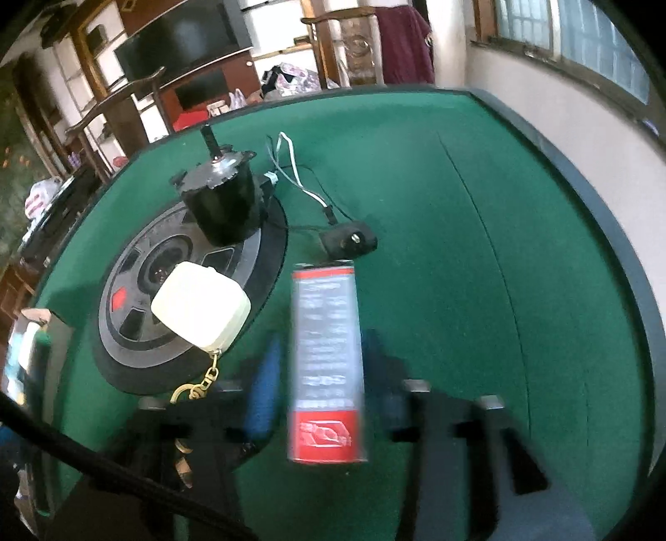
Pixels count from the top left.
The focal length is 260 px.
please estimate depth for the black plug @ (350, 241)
0.153 m.
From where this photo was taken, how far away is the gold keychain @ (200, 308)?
0.135 m.
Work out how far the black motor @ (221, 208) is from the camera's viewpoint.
0.169 m.
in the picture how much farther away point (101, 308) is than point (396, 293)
0.046 m.
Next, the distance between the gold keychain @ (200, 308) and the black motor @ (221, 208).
0.074 m.
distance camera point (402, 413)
0.068 m.
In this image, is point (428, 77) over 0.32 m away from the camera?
Yes.
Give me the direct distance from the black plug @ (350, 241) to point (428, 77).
1.012 m.
